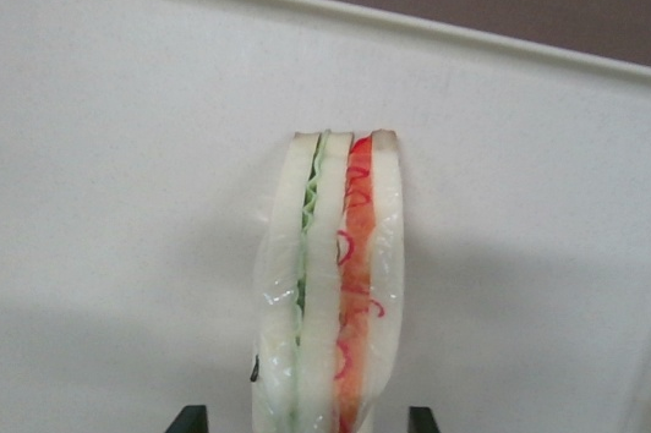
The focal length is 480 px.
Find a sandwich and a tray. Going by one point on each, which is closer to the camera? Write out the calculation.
Sandwich: pixel (328, 327), depth ≈ 15.7 cm
Tray: pixel (110, 179), depth ≈ 21.7 cm
Compare the depths: 15.7 < 21.7
Closer to the camera: sandwich
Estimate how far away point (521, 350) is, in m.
0.239
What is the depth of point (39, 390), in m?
0.244
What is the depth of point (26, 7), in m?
0.199
